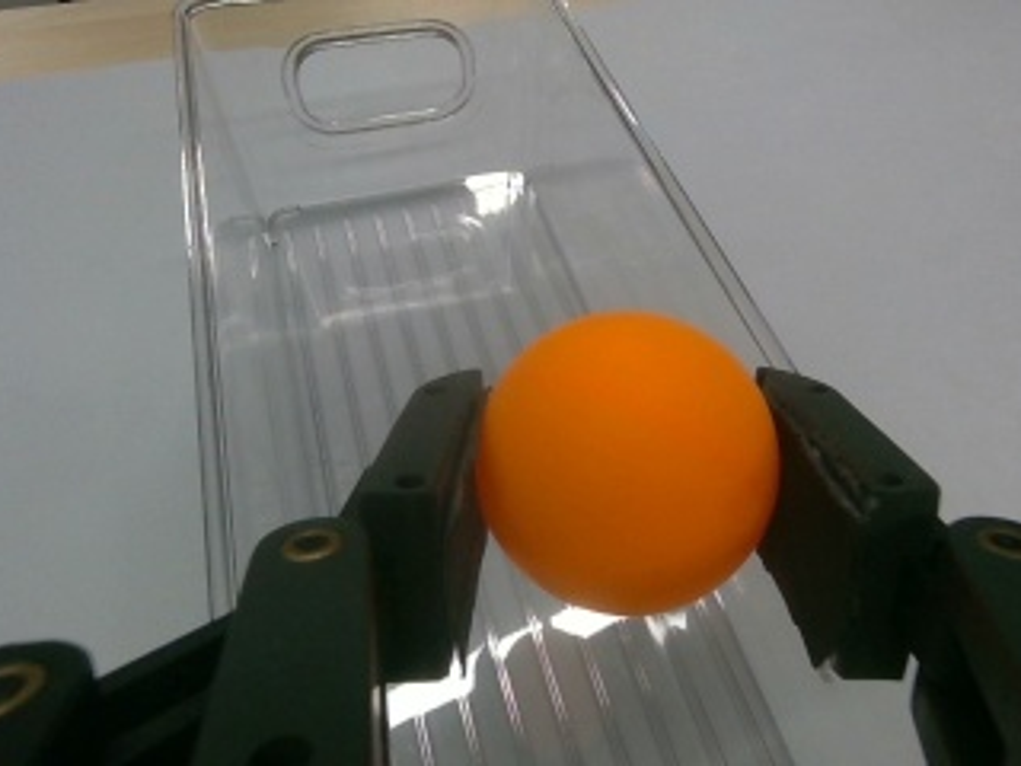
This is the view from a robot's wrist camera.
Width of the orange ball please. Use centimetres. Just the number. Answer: 3.4
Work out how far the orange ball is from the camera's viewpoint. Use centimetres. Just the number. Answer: 7.2
